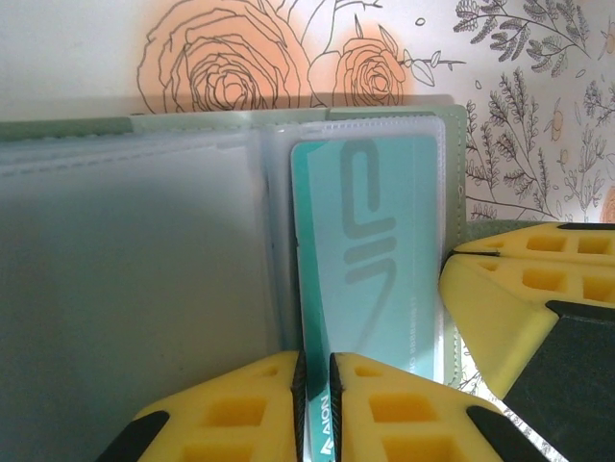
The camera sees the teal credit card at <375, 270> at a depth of 11 cm.
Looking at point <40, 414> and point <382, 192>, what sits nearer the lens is point <40, 414>.
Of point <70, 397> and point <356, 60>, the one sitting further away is point <356, 60>.
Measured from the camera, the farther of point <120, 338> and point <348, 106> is point <348, 106>.
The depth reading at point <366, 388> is 7 cm.
